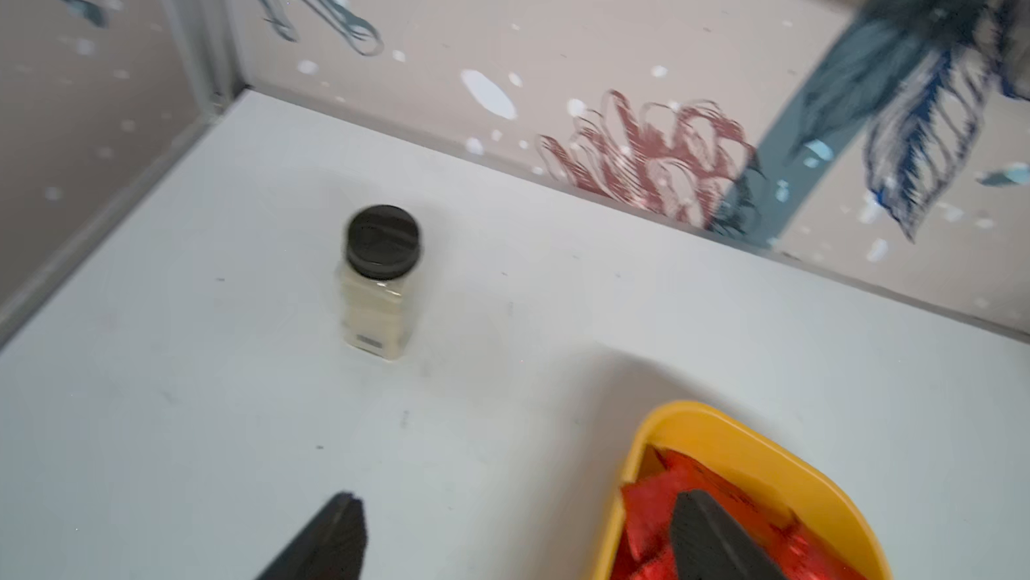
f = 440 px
Grasp planning: width of the spice jar? Give it in millimeters. Digits only.
Answer:
41
What's the distance to the spice jar from the camera position? Give it in millimeters. Digits only.
Answer:
251
